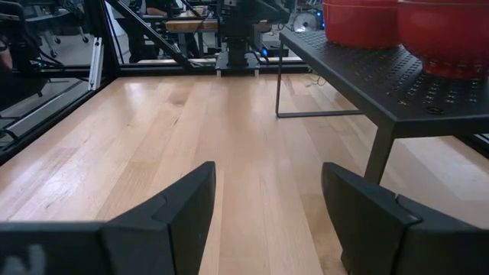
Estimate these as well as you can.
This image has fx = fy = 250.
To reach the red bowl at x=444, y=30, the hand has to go right.
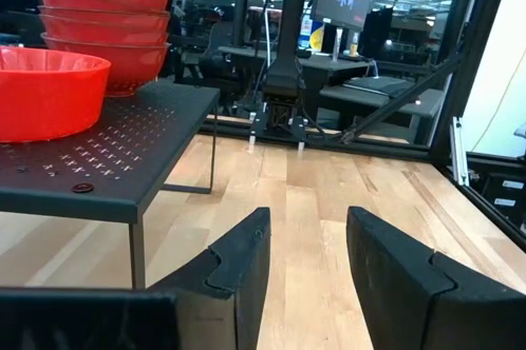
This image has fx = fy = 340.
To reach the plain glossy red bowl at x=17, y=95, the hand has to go left.
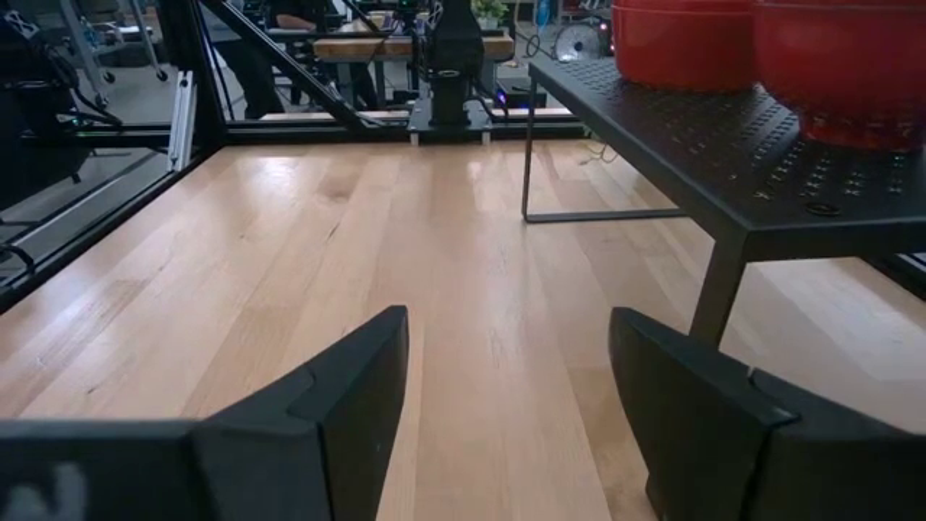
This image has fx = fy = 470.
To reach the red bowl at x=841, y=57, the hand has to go right.
